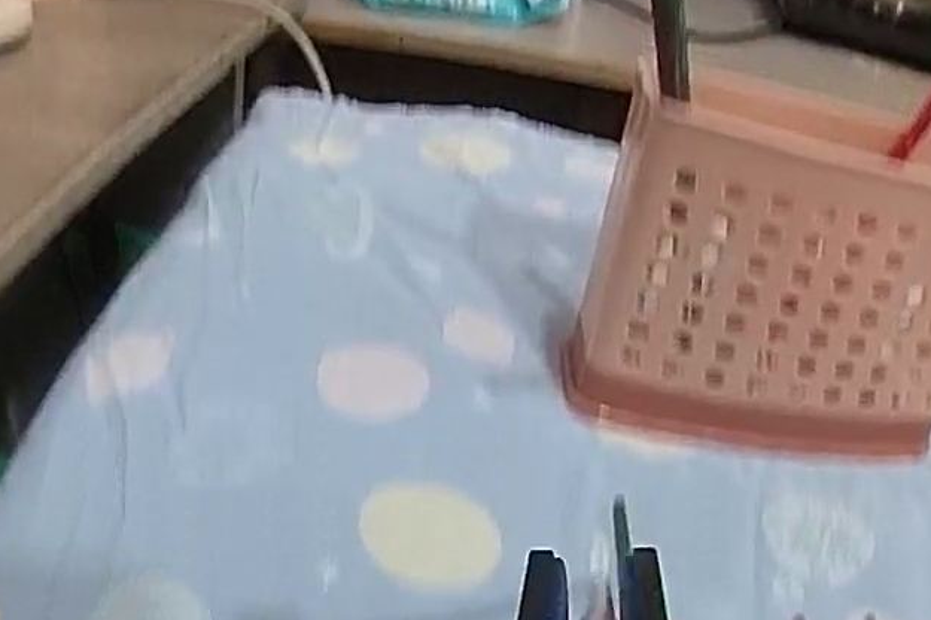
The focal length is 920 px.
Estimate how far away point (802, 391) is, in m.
0.404
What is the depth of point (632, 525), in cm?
36.3
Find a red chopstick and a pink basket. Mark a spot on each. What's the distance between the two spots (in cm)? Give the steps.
Red chopstick: pixel (925, 119), depth ≈ 39.2 cm
Pink basket: pixel (793, 288), depth ≈ 37.2 cm
Gap in the image plane ≈ 10.6 cm
Depth gap = 39.2 - 37.2 = 2.0 cm
Total distance = √(gap in the image plane² + depth gap²) = √(10.6² + 2.0²) = 10.8 cm
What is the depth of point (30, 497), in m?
0.302
